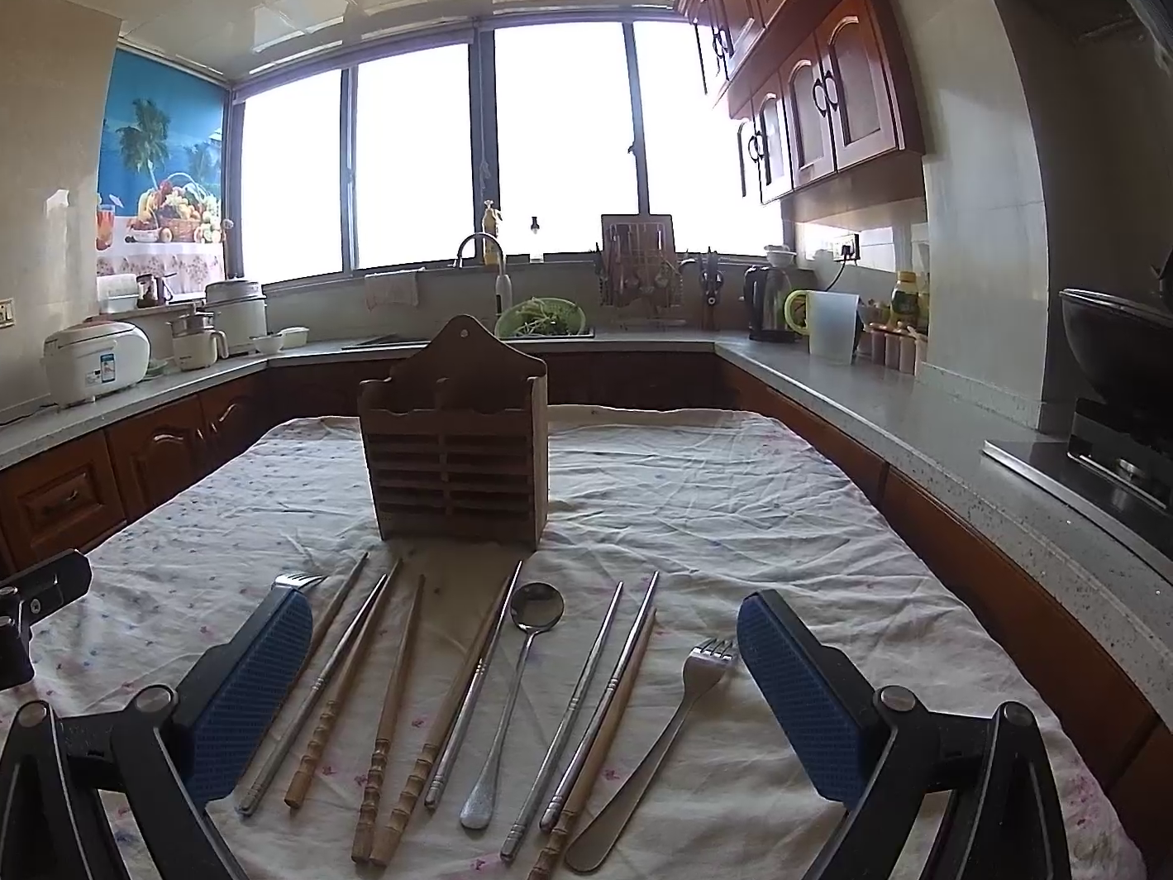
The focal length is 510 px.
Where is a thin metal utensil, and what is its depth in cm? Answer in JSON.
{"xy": [601, 639], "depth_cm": 29.2}
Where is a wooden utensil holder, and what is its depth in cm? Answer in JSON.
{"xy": [454, 430], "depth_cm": 39.4}
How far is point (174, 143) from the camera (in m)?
1.61
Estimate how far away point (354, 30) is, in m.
1.73
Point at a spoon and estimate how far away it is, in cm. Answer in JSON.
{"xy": [536, 605], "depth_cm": 31.2}
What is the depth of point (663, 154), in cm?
187.0
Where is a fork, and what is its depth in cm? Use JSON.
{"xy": [707, 665], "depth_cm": 24.2}
